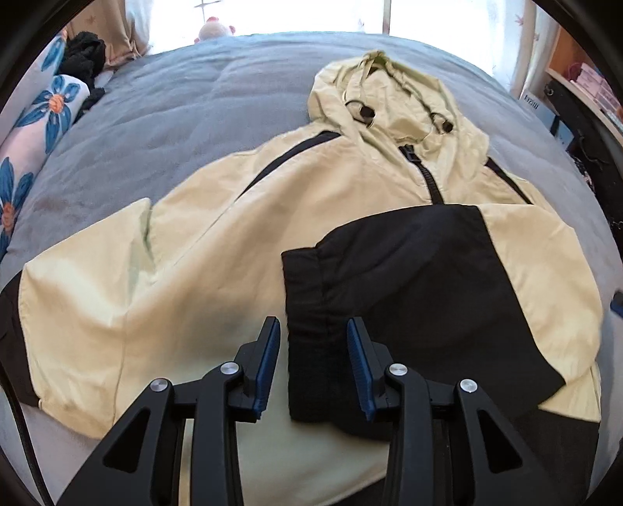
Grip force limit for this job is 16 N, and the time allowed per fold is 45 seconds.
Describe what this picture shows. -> A cream and black jacket with a zip and drawstring collar is laid out on a grey-blue bed, with two black gripper jaws with blue pads reaching in from the bottom.
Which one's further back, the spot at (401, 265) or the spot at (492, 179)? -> Looks like the spot at (492, 179).
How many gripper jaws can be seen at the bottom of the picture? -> There are two gripper jaws.
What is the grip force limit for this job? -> 16 N
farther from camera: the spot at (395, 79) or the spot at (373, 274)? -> The spot at (395, 79) is further.
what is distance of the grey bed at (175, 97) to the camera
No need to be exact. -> That's 0.29 m.
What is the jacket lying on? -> A bed with a grey-blue cover
